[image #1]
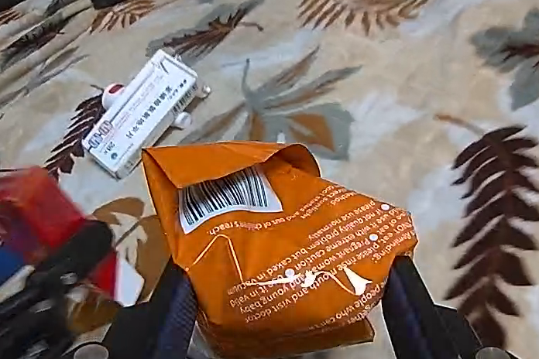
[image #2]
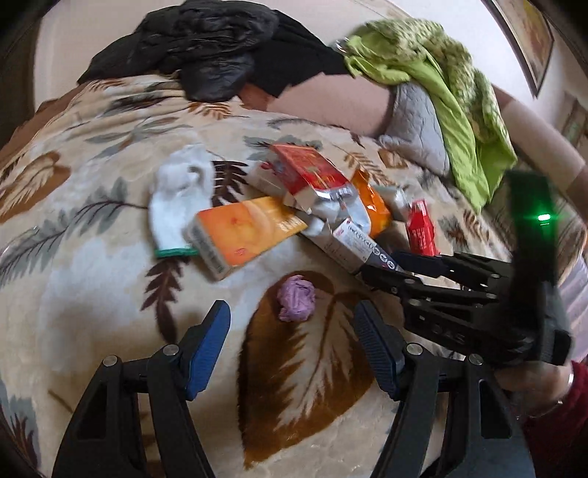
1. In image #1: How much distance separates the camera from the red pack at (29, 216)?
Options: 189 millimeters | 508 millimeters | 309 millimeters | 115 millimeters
189 millimeters
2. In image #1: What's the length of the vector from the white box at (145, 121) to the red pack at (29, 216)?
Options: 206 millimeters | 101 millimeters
206 millimeters
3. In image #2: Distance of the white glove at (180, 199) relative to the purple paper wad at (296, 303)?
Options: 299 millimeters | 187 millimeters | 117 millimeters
117 millimeters
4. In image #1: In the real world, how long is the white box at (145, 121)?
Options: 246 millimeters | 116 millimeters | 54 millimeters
116 millimeters
